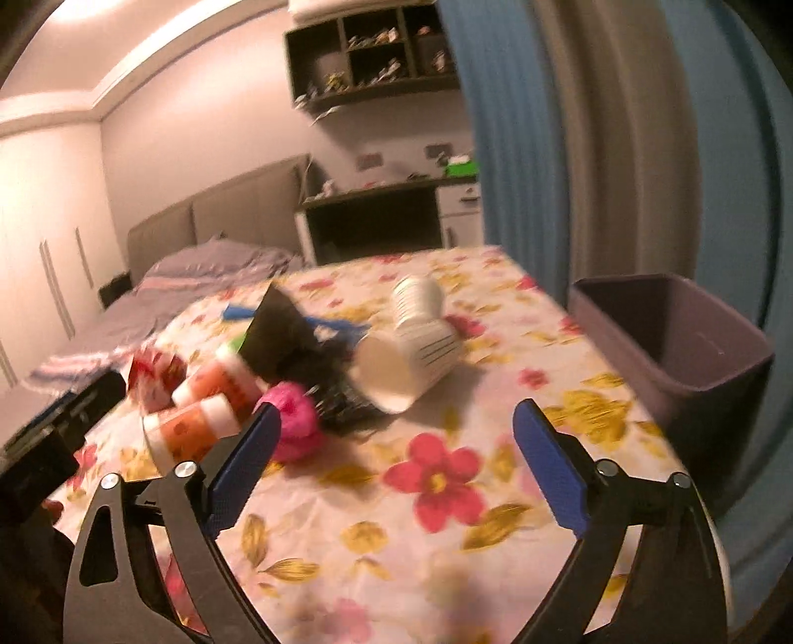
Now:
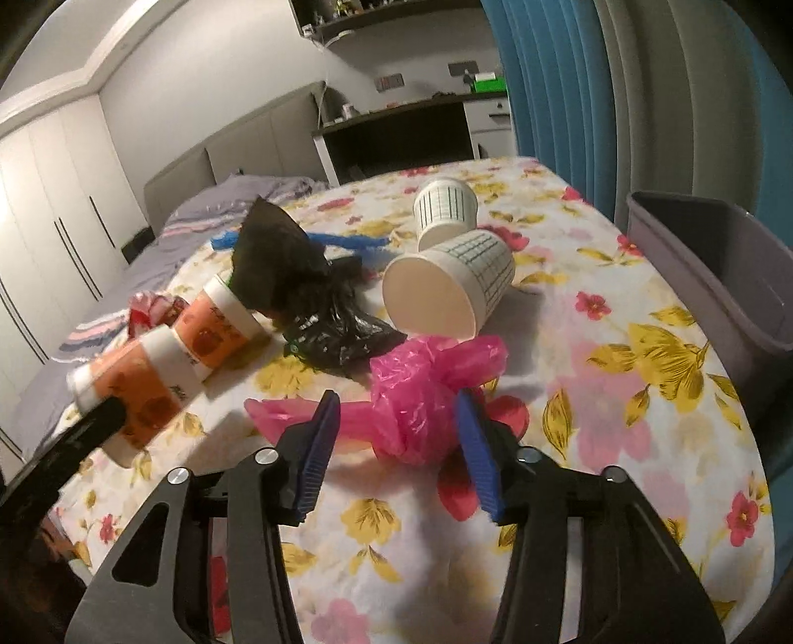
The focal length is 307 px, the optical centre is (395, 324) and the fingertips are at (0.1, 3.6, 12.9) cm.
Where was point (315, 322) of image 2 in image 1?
[315, 391]
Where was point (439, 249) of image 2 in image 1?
[399, 333]
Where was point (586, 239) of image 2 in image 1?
[534, 324]
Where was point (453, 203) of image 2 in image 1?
[425, 298]
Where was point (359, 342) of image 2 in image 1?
[348, 409]
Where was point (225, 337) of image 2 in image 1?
[234, 397]
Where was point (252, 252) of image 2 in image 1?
[264, 330]
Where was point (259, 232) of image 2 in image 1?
[271, 315]
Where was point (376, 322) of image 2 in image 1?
[362, 394]
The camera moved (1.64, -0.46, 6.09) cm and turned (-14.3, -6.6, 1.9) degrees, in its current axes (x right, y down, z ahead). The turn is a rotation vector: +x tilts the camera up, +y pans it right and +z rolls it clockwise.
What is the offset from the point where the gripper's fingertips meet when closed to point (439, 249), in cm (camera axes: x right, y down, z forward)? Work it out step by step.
In image 1: (399, 333)
Lens distortion: too large to triangulate
Depth by eye ≈ 17.2 cm
Right of the camera = (x − centre x) × depth / focal length = (439 − 395) × 17.2 / 307 = 2.5 cm
Down from the camera = (y − centre y) × depth / focal length = (249 − 324) × 17.2 / 307 = -4.2 cm
From the fingertips = (right, down, depth) − fingertips = (2.5, -4.2, 17.2) − (0.1, 3.6, 12.9) = (2.4, -7.8, 4.3) cm
Would closing now pinch that exact spot? no
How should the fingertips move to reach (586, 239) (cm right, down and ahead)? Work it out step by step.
In image 1: (534, 324)
Lens distortion: too large to triangulate
Depth by eye ≈ 25.8 cm
Right of the camera ≈ 19.3 cm
Down from the camera ≈ -8.6 cm
From the fingertips = (right, down, depth) − fingertips = (19.3, -8.6, 25.8) − (0.1, 3.6, 12.9) = (19.2, -12.2, 12.9) cm
Would closing now pinch that exact spot? no
